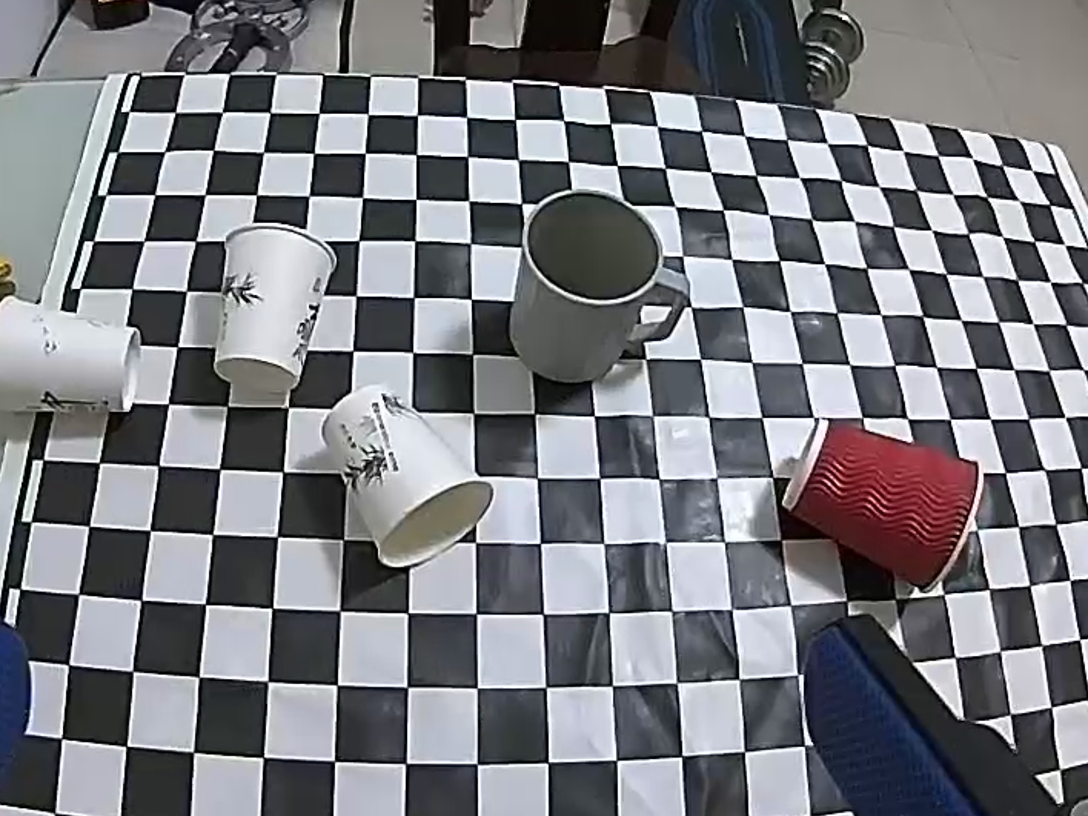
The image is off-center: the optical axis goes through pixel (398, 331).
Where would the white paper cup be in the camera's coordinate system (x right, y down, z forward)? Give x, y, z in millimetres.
(-1, 73, 515)
